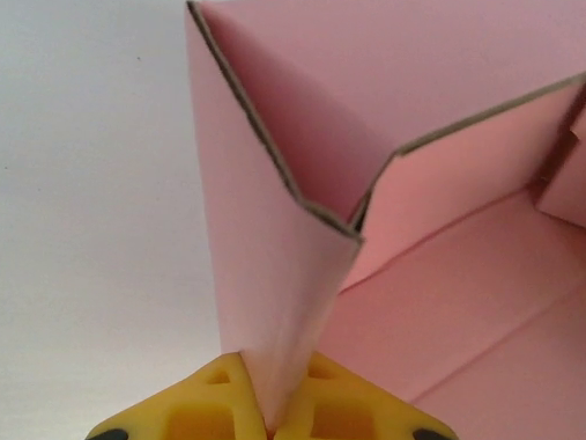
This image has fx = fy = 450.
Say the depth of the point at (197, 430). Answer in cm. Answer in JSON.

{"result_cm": 7.2}

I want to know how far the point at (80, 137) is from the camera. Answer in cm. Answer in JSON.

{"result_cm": 27.5}

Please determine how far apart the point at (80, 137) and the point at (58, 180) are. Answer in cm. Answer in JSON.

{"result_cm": 3.3}

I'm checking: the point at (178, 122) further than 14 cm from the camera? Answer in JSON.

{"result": true}

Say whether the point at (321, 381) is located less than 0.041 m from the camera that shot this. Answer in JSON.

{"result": false}

